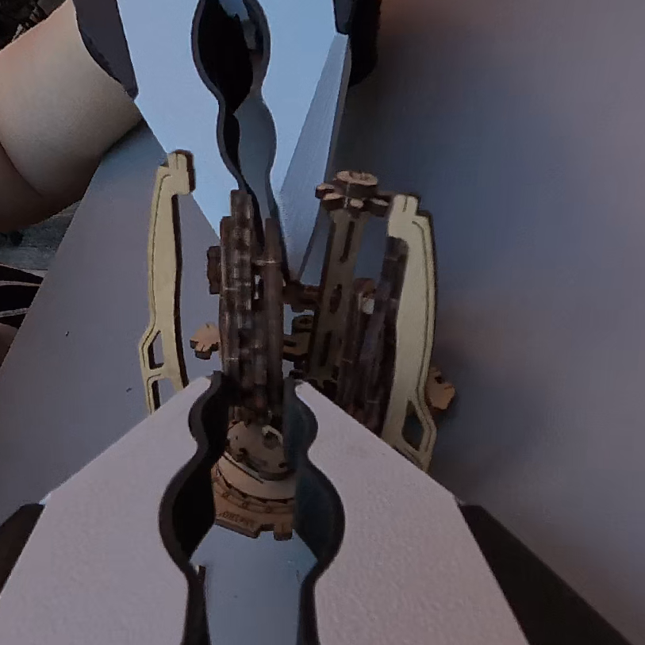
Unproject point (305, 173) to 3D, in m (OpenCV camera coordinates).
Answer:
(-0.006, -0.039, 0.184)

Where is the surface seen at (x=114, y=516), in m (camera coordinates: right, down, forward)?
(-0.030, 0.028, 0.086)

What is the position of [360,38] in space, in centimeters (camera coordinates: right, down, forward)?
(1.0, -8.5, 21.8)

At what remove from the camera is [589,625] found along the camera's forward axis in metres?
0.074

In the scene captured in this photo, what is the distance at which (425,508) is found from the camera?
0.092 meters

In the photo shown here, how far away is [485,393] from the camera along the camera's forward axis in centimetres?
17.2

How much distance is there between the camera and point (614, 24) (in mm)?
208

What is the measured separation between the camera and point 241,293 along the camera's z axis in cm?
13.7

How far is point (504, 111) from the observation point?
21.8 cm

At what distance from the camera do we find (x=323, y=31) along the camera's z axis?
185 mm

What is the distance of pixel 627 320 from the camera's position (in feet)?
0.525

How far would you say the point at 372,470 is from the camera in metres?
0.101
